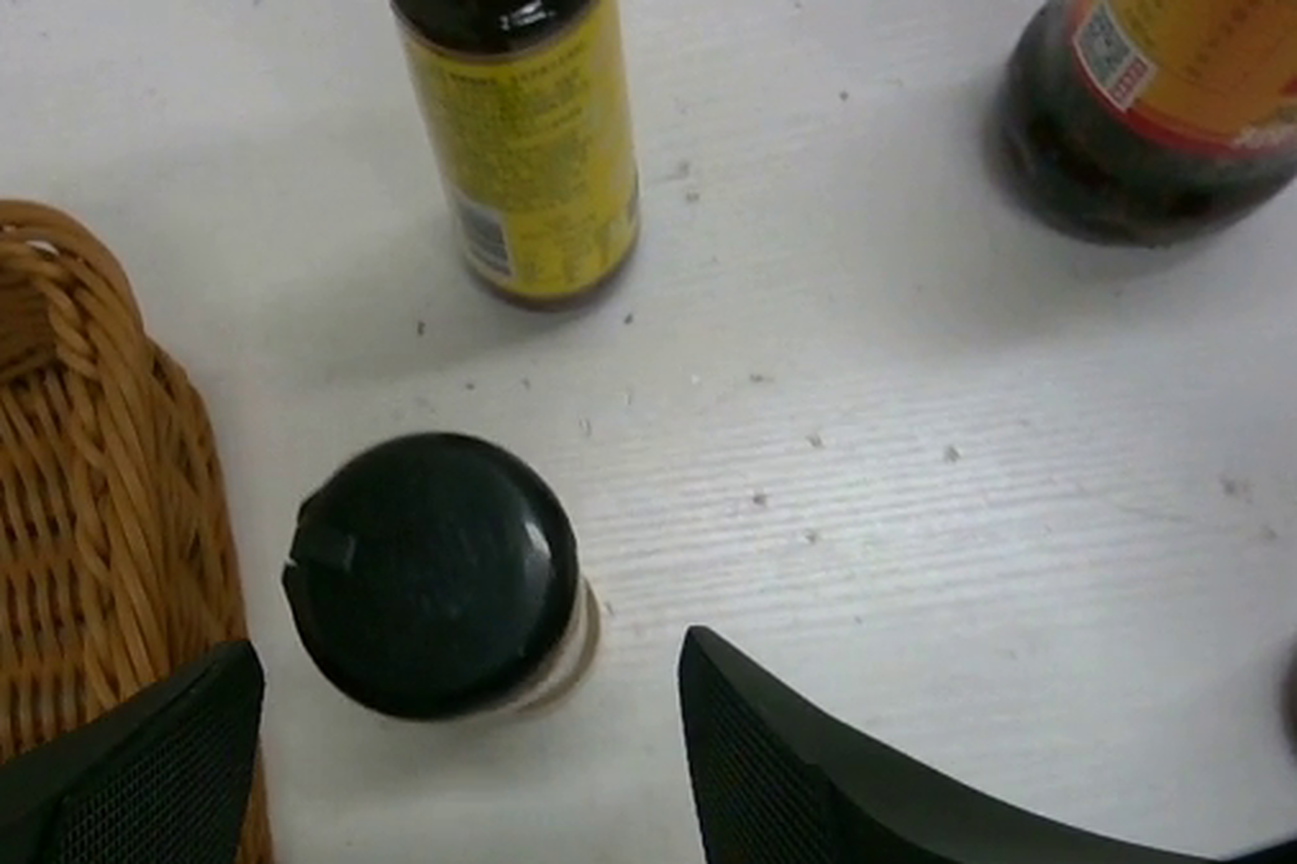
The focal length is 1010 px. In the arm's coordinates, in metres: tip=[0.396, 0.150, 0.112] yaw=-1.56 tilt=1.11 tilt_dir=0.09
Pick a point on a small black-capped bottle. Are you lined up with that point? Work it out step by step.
Small black-capped bottle: at (439, 575)
Spot straight below the gripper: (467, 657)
Error right in the image ≈ -0.002 m
Error up in the image ≈ 0.010 m
Image right, in the arm's axes = (cos(yaw), sin(yaw)) = (cos(-1.56), sin(-1.56)) = (0.011, -1.000)
Image up, in the arm's axes = (-sin(yaw), cos(yaw)) = (1.000, 0.011)
Move = error right * image right + error up * image up = -0.002 * (0.011, -1.000) + 0.010 * (1.000, 0.011) = (0.010, 0.002) m
New position = tip + move = (0.396, 0.150) + (0.010, 0.002) = (0.406, 0.152) m
Distance to move = sqrt(0.010^2 + 0.002^2) = 0.010 m
Lined up (within 0.02 m)? 0.010 < 0.02, so yes
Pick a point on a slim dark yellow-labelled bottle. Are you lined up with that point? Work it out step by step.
Slim dark yellow-labelled bottle: at (511, 98)
Spot straight below the gripper: (467, 657)
Error right in the image ≈ 0.008 m
Error up in the image ≈ 0.092 m
Image right, in the arm's axes = (cos(yaw), sin(yaw)) = (cos(-1.56), sin(-1.56)) = (0.011, -1.000)
Image up, in the arm's axes = (-sin(yaw), cos(yaw)) = (1.000, 0.011)
Move = error right * image right + error up * image up = 0.008 * (0.011, -1.000) + 0.092 * (1.000, 0.011) = (0.092, -0.007) m
New position = tip + move = (0.396, 0.150) + (0.092, -0.007) = (0.488, 0.143) m
Distance to move = sqrt(0.092^2 + (-0.007)^2) = 0.092 m
Lined up (within 0.02 m)? 0.092 >= 0.02, so no
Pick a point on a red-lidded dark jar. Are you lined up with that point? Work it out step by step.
Red-lidded dark jar: at (1180, 55)
Spot straight below the gripper: (467, 657)
Error right in the image ≈ 0.125 m
Error up in the image ≈ 0.106 m
Image right, in the arm's axes = (cos(yaw), sin(yaw)) = (cos(-1.56), sin(-1.56)) = (0.011, -1.000)
Image up, in the arm's axes = (-sin(yaw), cos(yaw)) = (1.000, 0.011)
Move = error right * image right + error up * image up = 0.125 * (0.011, -1.000) + 0.106 * (1.000, 0.011) = (0.107, -0.124) m
New position = tip + move = (0.396, 0.150) + (0.107, -0.124) = (0.503, 0.026) m
Distance to move = sqrt(0.107^2 + (-0.124)^2) = 0.164 m
Lined up (within 0.02 m)? 0.164 >= 0.02, so no
